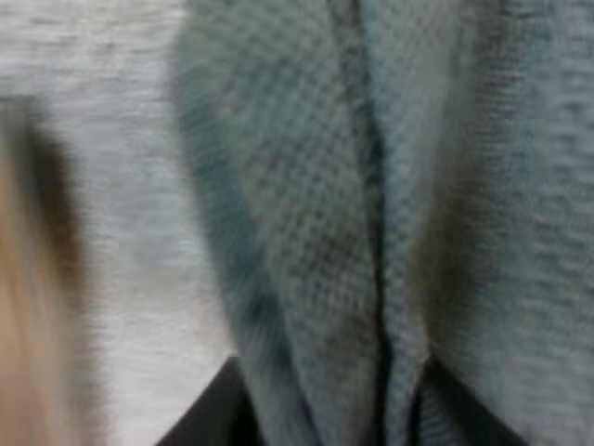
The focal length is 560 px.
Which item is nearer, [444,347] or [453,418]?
[453,418]

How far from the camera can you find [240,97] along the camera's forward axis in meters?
0.09

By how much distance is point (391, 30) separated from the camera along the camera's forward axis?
0.301ft

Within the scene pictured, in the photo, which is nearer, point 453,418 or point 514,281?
point 453,418

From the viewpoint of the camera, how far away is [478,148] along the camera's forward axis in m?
0.10

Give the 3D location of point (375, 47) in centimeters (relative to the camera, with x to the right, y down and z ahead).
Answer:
(1.1, -3.0, 9.3)

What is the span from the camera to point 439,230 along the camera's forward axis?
0.350 ft

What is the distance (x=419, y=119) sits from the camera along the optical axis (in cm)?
9.7

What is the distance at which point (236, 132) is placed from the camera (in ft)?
0.31

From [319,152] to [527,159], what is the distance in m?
0.04

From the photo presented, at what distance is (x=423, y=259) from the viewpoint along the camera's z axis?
0.10 m

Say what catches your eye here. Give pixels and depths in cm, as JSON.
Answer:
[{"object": "folded towel", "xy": [325, 186], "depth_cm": 9.3}]

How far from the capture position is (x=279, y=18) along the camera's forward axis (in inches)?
3.55

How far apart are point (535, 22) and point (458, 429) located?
65mm

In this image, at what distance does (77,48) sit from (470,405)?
0.08 m

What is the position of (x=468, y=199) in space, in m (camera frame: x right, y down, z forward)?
(0.030, -0.006, 0.108)
